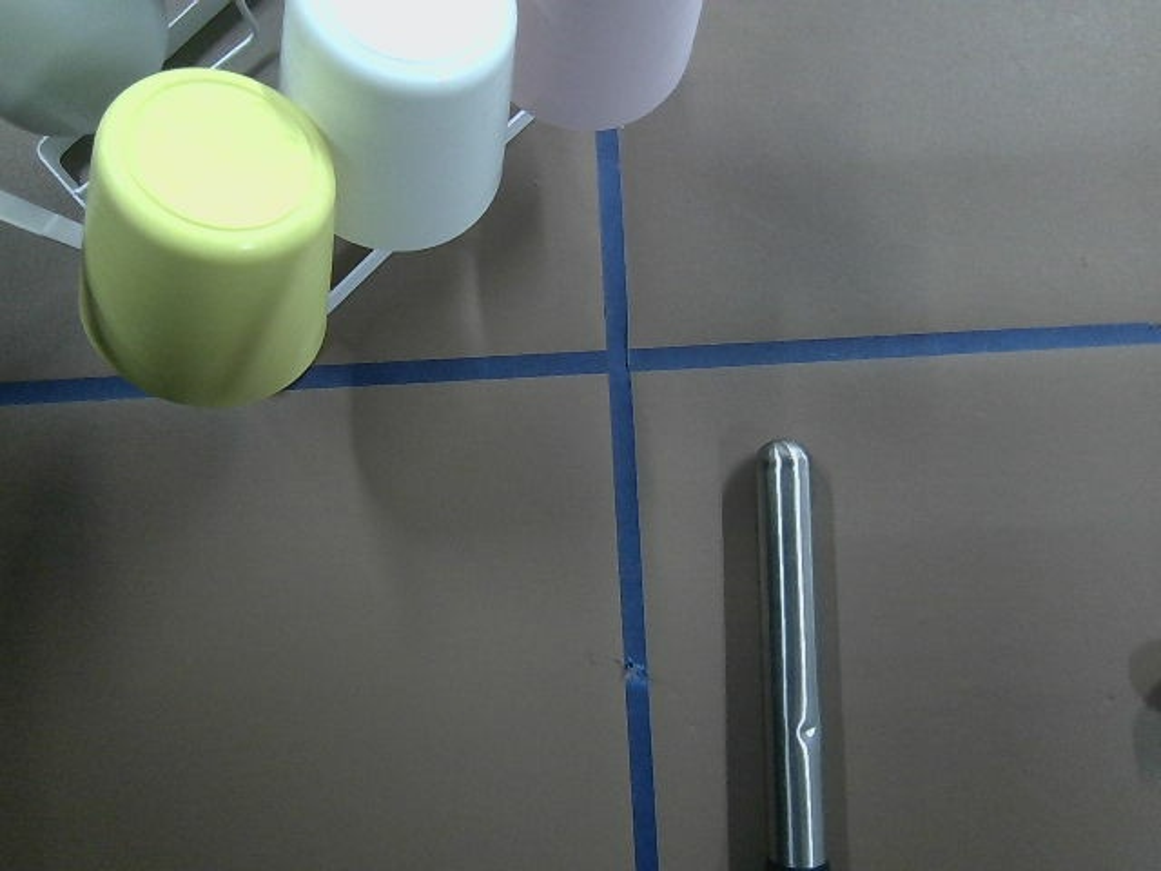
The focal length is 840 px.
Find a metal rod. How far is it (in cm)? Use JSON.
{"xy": [788, 561], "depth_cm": 34.9}
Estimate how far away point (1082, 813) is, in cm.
36.5
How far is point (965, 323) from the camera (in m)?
0.37
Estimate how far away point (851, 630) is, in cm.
36.4
